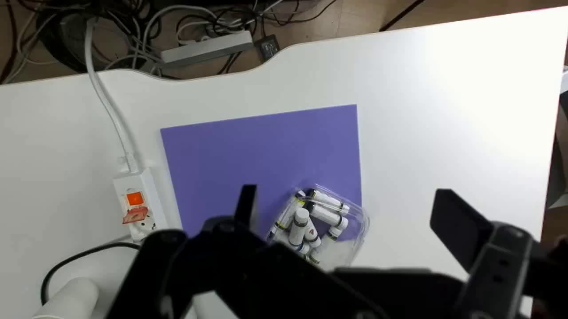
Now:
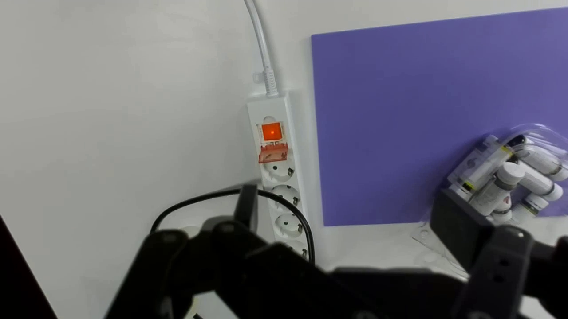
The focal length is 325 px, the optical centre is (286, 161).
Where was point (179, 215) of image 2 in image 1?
[69, 268]
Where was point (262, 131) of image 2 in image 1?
[127, 199]
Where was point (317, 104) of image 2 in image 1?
[172, 175]
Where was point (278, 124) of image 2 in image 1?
[138, 193]
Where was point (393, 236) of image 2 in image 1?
hidden
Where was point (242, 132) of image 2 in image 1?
[115, 198]
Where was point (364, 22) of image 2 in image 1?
[196, 119]
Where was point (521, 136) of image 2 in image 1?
[312, 190]
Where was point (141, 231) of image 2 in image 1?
[33, 286]
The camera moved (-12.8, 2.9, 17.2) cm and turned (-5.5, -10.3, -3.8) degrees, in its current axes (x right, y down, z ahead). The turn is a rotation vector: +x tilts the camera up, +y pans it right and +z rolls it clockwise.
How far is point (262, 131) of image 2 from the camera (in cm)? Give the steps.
Same point in image 1: (127, 199)
Lens distortion: small
Corrected for the turn = (127, 199) rotated by (5.5, 10.3, 3.8) degrees = (194, 158)
Disparity in x = 194 - 262 = -68 px
Pixels from centre = 194 - 286 = -92 px
Depth = (focal length · move right - pixels from centre · move ahead) / disparity = (325 · (-12.8) - (-92) · 17.2) / (-68) = (-4160 - (-1582.4)) / (-68) = -2577.6 / (-68) = 37.9 cm
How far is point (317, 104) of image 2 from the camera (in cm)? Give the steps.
Same point in image 1: (172, 175)
Lens distortion: small
Corrected for the turn = (172, 175) rotated by (5.5, 10.3, 3.8) degrees = (235, 138)
Disparity in x = 235 - 317 = -82 px
Pixels from centre = 235 - 286 = -51 px
Depth = (focal length · move right - pixels from centre · move ahead) / disparity = (325 · (-12.8) - (-51) · 17.2) / (-82) = (-4160 - (-877.2)) / (-82) = -3282.8 / (-82) = 40.0 cm
